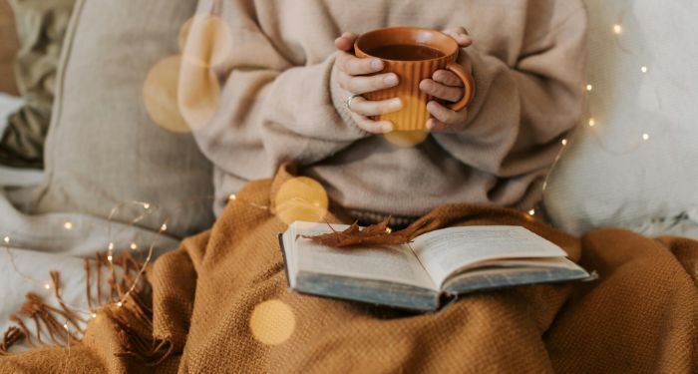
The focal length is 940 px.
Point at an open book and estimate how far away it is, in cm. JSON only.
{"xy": [423, 263], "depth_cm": 81.5}
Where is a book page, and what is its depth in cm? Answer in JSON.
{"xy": [477, 248], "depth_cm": 78.7}
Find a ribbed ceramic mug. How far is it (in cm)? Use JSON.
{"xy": [412, 70], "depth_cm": 82.4}
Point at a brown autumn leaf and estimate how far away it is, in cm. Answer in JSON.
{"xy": [365, 235], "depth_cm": 82.3}
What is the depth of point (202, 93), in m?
1.09
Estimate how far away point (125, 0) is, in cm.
111.8
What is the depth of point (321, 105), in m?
0.95
